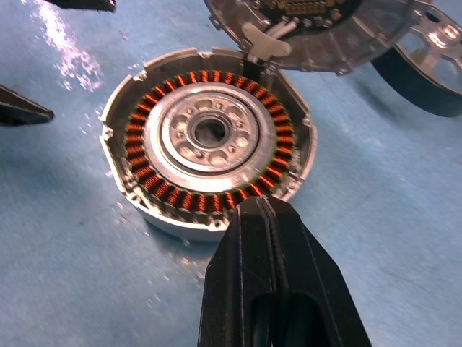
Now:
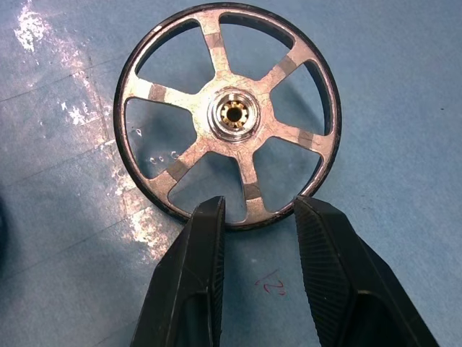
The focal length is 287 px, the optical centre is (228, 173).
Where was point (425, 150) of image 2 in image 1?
out of view
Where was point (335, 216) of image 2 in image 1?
on the gripper
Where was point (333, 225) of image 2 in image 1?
on the gripper
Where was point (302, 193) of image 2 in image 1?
on the gripper
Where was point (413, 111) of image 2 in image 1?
out of view
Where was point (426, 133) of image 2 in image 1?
out of view
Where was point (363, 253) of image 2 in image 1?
on the gripper
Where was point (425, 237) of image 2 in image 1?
out of view
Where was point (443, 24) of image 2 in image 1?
out of view
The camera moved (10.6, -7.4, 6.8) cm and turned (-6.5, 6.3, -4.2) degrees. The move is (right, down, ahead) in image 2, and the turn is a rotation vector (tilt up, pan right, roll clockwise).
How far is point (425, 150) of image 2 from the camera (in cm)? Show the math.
Same point in image 1: out of view, so can't triangulate
Estimated depth: about 15.4 cm
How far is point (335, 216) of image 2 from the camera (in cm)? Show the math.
Same point in image 1: it moves with the camera, so can't triangulate
Estimated depth: about 7.8 cm
